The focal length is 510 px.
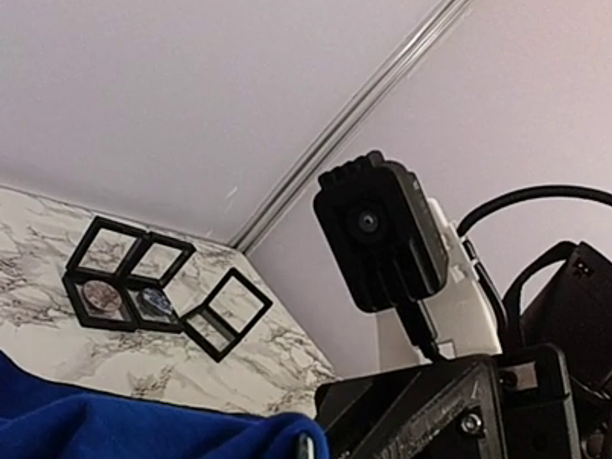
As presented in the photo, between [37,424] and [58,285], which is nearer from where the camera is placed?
[37,424]

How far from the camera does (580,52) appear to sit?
757 mm

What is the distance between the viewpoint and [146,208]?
0.772 metres

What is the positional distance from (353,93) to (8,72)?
0.591 m

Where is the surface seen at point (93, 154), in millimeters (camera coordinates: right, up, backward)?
(-282, 104, -643)

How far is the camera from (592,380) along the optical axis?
0.205 m

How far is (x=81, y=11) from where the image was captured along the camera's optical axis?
19.84 inches

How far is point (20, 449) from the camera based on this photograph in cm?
10.8

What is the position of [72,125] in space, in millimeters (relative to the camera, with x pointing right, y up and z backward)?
(-291, 135, -593)

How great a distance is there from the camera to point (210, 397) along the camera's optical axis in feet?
1.682

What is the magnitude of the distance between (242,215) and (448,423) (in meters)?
0.816

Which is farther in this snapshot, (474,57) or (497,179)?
(474,57)

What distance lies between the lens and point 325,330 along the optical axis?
0.873 m

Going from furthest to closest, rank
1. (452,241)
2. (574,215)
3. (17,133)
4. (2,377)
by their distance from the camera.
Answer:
(574,215) → (17,133) → (2,377) → (452,241)

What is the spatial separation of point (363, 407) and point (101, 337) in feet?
1.223

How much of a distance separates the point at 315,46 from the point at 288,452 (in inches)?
29.62

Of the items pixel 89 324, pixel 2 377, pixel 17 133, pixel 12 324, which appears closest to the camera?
pixel 2 377

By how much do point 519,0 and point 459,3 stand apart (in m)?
0.113

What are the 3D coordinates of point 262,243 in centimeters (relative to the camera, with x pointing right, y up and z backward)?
(-8.3, -2.6, -97.7)

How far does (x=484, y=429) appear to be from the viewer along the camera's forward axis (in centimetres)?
14.2

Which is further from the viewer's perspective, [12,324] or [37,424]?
[12,324]

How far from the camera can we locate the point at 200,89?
0.692 m

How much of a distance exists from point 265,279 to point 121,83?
47.6 centimetres
